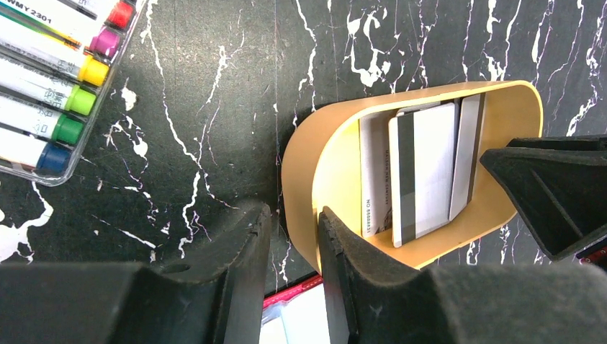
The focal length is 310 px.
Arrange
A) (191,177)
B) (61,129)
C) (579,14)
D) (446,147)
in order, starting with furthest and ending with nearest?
(579,14) > (446,147) > (191,177) > (61,129)

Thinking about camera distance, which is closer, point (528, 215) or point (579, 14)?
point (528, 215)

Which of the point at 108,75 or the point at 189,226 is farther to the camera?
the point at 189,226

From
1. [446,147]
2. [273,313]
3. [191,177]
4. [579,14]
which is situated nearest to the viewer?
[191,177]

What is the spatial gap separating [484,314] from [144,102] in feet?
0.473

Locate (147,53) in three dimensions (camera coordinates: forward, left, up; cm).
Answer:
(13.2, 6.7, 5.1)

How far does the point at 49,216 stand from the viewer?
12.8 cm

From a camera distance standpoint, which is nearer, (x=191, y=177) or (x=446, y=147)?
(x=191, y=177)

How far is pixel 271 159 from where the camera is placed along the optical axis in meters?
0.172

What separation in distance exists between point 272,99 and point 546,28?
263 millimetres

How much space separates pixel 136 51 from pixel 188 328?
0.123m

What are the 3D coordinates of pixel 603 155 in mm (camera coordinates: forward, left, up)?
(160, -154, 8)

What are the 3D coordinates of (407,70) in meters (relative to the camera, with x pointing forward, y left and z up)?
(0.205, -0.068, 0.066)

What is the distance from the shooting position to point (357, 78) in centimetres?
18.7

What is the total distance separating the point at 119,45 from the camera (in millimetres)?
119

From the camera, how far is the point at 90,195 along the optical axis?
133mm

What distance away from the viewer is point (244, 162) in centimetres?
16.5

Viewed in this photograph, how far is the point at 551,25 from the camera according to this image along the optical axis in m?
0.271

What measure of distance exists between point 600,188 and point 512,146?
0.069 metres

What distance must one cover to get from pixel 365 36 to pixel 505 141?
137mm

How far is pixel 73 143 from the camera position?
0.118 metres

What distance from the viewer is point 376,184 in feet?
0.664

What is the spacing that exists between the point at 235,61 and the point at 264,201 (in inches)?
2.97
